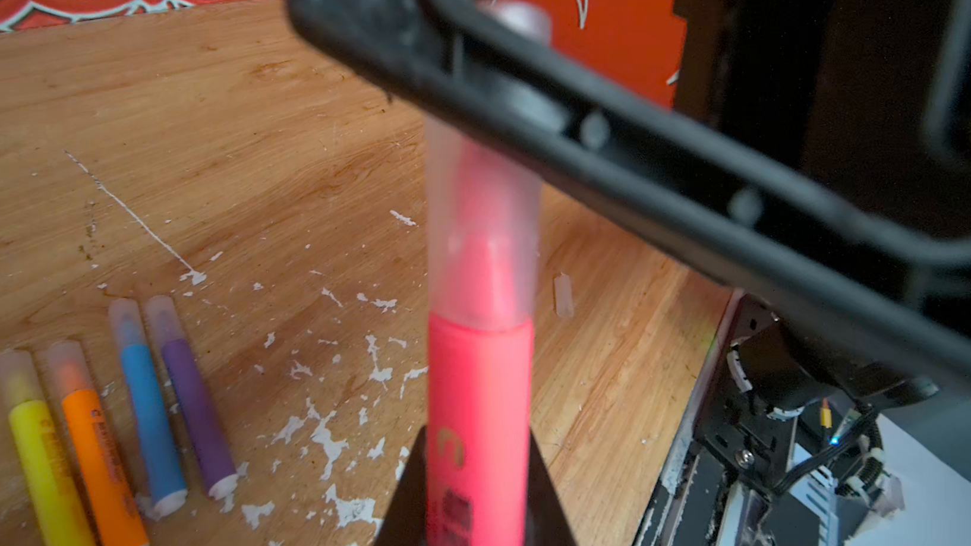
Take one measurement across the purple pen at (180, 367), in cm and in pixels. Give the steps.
Actual span: about 13.4 cm
Edges: (155, 297), (227, 495)
Span in the image = sqrt((227 - 155)^2 + (495 - 297)^2) = 211 px
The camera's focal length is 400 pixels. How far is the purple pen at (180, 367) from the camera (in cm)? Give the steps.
Distance = focal length * actual span / span in the image = 400 * 13.4 / 211 = 25.4 cm
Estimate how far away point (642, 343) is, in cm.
37.7
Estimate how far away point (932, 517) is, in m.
0.340
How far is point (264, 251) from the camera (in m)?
0.336
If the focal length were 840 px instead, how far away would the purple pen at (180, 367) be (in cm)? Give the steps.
Distance = focal length * actual span / span in the image = 840 * 13.4 / 211 = 53.3 cm
